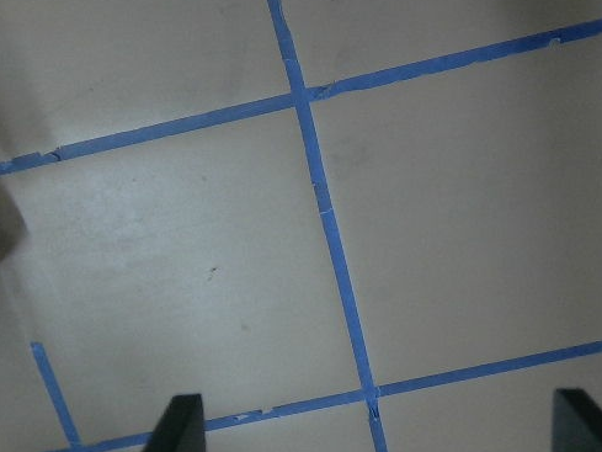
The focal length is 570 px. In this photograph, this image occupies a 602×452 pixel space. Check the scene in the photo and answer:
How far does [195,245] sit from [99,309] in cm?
9.3

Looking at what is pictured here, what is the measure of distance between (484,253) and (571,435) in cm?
29.9

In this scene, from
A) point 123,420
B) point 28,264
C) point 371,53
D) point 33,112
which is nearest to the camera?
point 371,53

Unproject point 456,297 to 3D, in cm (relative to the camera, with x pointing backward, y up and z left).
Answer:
(-43.3, -5.4, -11.8)

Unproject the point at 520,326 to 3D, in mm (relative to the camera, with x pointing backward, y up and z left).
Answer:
(-439, -78, -169)

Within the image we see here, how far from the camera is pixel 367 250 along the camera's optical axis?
42.5cm

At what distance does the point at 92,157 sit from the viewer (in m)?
0.41

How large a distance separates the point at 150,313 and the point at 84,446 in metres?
0.14

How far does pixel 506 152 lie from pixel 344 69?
129mm

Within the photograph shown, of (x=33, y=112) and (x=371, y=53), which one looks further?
(x=33, y=112)

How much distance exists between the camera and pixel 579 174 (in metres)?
0.40

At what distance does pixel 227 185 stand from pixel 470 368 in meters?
0.24

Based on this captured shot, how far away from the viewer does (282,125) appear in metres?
0.40

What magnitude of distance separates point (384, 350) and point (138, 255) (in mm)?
201

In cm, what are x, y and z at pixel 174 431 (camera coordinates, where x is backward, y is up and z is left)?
(-12.9, -4.5, 2.8)

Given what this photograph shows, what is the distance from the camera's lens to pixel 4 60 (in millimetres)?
396

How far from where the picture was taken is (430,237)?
41.9 centimetres

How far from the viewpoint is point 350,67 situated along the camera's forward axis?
1.261 ft

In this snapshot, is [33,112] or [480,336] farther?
[480,336]

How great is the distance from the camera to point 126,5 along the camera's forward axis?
1.247 feet

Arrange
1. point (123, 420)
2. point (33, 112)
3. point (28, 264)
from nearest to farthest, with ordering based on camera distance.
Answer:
point (33, 112)
point (28, 264)
point (123, 420)

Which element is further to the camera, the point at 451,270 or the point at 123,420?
the point at 123,420

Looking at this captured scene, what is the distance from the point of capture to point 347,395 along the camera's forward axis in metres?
0.46
